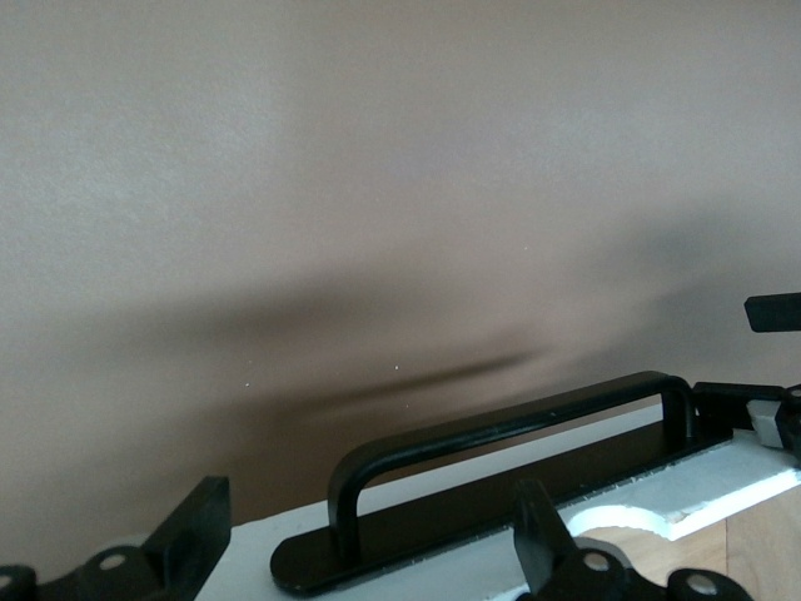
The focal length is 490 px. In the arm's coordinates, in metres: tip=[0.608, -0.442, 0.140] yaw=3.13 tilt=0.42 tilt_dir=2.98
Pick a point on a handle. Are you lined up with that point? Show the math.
Handle: at (377, 457)
Going straight down, the gripper lands at: (368, 481)
Offset right in the image: about 0.005 m
Offset up in the image: about 0.007 m
Image right, in the arm's axes = (cos(yaw), sin(yaw)) = (cos(3.13), sin(3.13)) = (-1.000, 0.012)
Image up, in the arm's axes = (-sin(yaw), cos(yaw)) = (-0.012, -1.000)
Move = offset right * image right + offset up * image up = 0.005 * (-1.000, 0.012) + 0.007 * (-0.012, -1.000) = (-0.005, -0.007) m
New position = tip + move = (0.608, -0.442) + (-0.005, -0.007) = (0.603, -0.449) m
Distance to move = sqrt((-0.005)^2 + (-0.007)^2) = 0.009 m
Lined up (within 0.02 m)? 0.009 < 0.02, so yes
